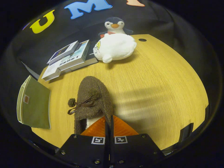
<question>Where along the depth axis is the desk at 156,77, counting from the camera?</question>
<answer>roughly 23.9 cm</answer>
<question>Estimate the distance that separates the spot at pixel 113,85 and the desk at 156,77.</question>
<answer>roughly 16.0 cm</answer>
<question>Camera-wise, the spot at pixel 48,81 or the spot at pixel 113,85, which is closer?</question>
<answer>the spot at pixel 113,85</answer>
<question>depth of the spot at pixel 143,126</question>
<answer>roughly 16.7 cm</answer>
